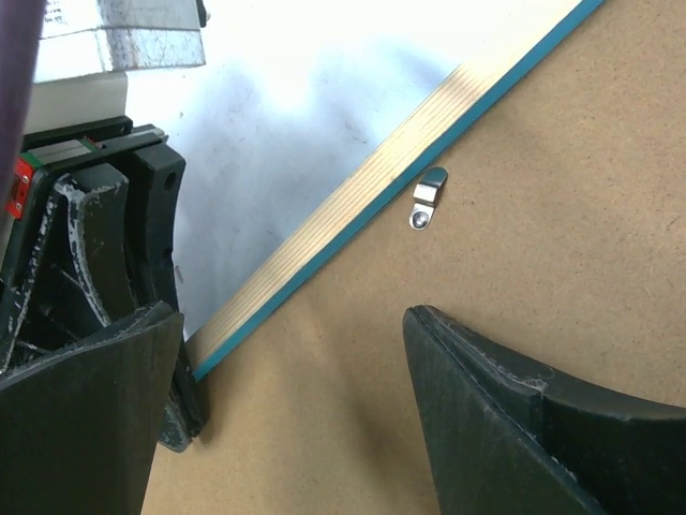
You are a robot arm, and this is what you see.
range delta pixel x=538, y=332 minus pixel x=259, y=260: -7.5 cm.
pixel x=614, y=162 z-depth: 13.7 cm.
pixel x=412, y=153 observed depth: 16.2 cm.
